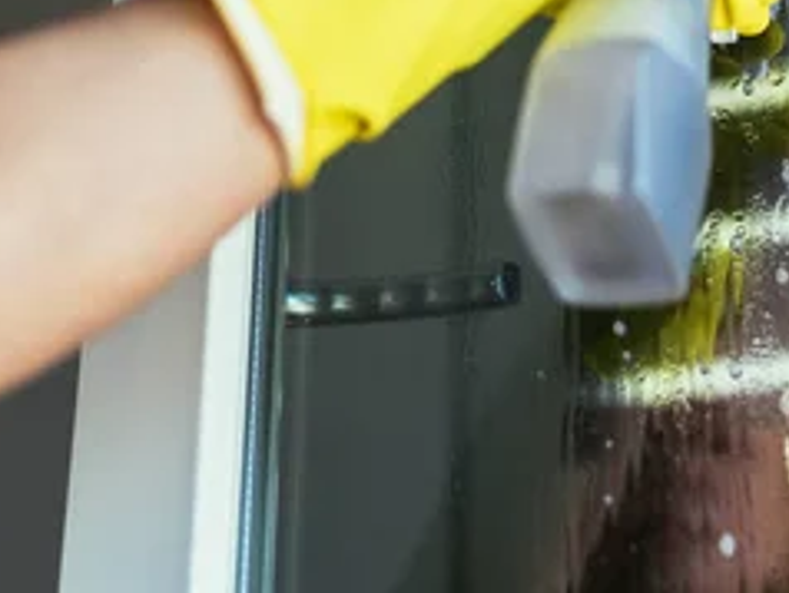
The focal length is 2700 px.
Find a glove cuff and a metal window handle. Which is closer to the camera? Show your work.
Glove cuff: pixel (256, 54), depth ≈ 86.9 cm
Metal window handle: pixel (399, 296), depth ≈ 125.6 cm
Comparison: 86.9 < 125.6
Answer: glove cuff
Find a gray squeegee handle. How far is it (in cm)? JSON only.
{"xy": [624, 114], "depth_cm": 90.4}
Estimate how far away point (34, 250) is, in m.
0.835
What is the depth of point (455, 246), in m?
1.270
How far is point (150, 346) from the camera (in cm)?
105.4
